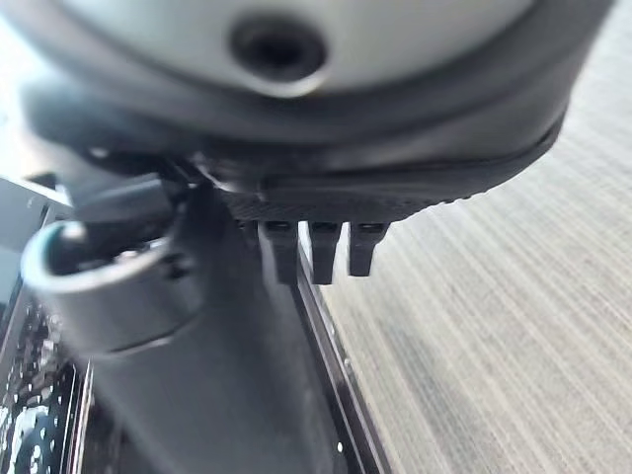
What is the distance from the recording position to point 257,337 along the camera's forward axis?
0.08 metres

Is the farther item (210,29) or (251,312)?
(251,312)

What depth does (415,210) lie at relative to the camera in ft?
0.26

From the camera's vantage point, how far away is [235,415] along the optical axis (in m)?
0.08

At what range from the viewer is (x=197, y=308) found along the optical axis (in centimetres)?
6.3

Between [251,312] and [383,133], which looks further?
[251,312]

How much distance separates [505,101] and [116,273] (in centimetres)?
7.3

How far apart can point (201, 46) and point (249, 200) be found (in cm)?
3.5

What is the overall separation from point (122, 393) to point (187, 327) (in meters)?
0.02

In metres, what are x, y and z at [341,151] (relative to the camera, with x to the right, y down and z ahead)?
(0.005, -0.017, 0.054)

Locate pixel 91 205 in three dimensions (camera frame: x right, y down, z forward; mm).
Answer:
(-39, -7, 52)

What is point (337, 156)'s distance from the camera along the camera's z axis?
0.179ft

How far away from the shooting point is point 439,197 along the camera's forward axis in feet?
0.21

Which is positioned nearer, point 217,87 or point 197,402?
point 217,87

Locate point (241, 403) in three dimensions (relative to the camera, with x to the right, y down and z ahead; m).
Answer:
(-0.019, 0.040, 0.076)

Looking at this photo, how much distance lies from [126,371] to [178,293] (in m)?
0.02

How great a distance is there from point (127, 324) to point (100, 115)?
37mm

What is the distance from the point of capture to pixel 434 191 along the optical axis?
0.06m

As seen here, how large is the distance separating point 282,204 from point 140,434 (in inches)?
2.54

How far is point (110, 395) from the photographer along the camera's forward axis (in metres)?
0.07

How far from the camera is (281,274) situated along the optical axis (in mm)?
111
